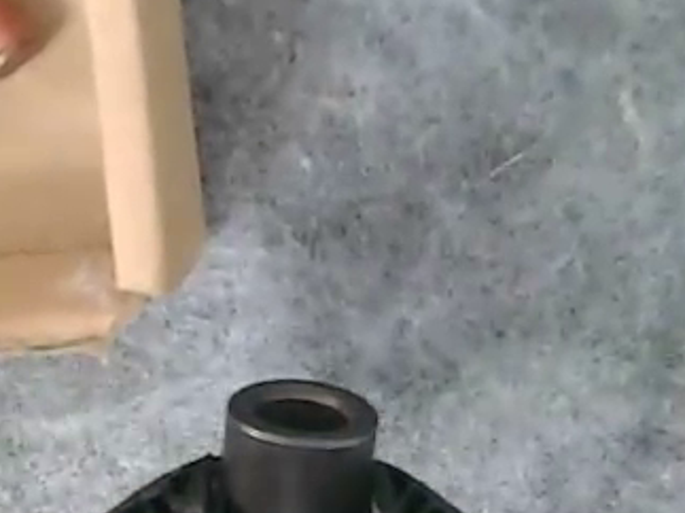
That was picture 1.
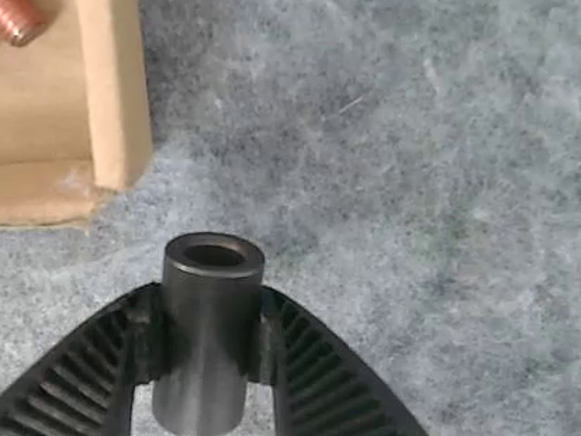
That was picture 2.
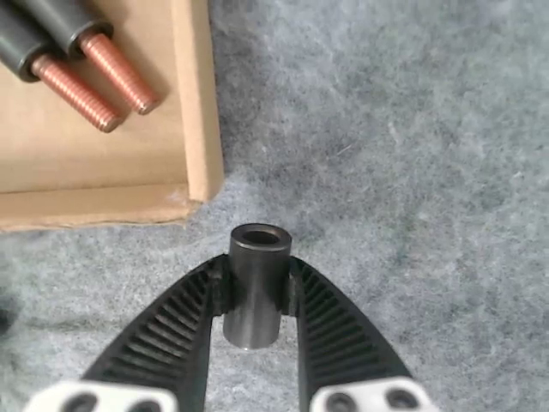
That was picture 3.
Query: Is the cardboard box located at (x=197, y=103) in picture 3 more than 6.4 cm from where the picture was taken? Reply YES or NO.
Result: YES
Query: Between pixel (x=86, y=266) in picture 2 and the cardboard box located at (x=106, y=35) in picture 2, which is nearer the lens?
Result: the cardboard box located at (x=106, y=35) in picture 2
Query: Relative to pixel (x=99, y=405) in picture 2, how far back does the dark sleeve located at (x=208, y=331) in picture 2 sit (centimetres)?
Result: 2.1 cm
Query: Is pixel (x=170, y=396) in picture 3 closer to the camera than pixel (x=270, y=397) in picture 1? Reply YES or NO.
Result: YES
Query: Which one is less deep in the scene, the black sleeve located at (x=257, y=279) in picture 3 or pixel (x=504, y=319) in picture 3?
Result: the black sleeve located at (x=257, y=279) in picture 3
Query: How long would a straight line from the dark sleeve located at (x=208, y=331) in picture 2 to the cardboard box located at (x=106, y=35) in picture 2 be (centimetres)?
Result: 5.5 cm
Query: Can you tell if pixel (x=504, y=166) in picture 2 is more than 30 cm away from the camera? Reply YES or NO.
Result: NO
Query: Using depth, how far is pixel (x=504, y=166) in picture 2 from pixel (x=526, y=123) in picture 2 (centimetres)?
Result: 1.1 cm
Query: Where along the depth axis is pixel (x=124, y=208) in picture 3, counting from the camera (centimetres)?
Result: 11.8 cm
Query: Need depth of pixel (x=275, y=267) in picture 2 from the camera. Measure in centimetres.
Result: 15.2 cm
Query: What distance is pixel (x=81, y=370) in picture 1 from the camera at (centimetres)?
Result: 15.0 cm
